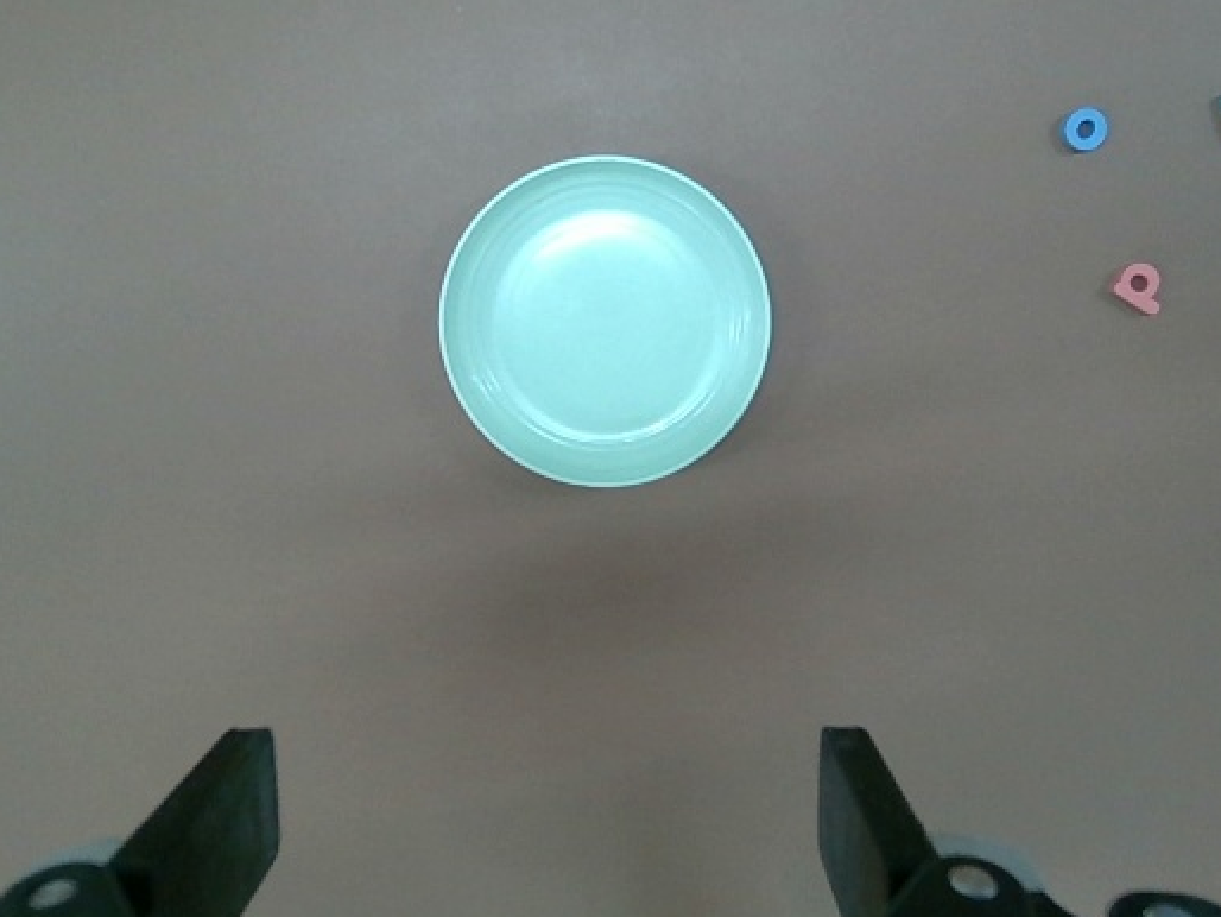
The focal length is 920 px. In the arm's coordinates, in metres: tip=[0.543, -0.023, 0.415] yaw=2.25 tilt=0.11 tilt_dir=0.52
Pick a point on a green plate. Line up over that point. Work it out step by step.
Green plate: pixel (604, 321)
Going straight down, the gripper lands at: (603, 366)
Offset right in the image ≈ 0.001 m
Offset up in the image ≈ 0.027 m
Image right, in the arm's axes = (cos(yaw), sin(yaw)) = (cos(2.25), sin(2.25)) = (-0.628, 0.778)
Image up, in the arm's axes = (-sin(yaw), cos(yaw)) = (-0.778, -0.628)
Move = offset right · image right + offset up · image up = 0.001 · (-0.628, 0.778) + 0.027 · (-0.778, -0.628) = (-0.022, -0.016) m
Goal = tip + move = (0.543, -0.023) + (-0.022, -0.016) = (0.521, -0.039) m
Length of the move = √((-0.022)² + (-0.016)²) = 0.027 m
Already lined up (within 0.02 m)? 0.027 ≥ 0.02, so no
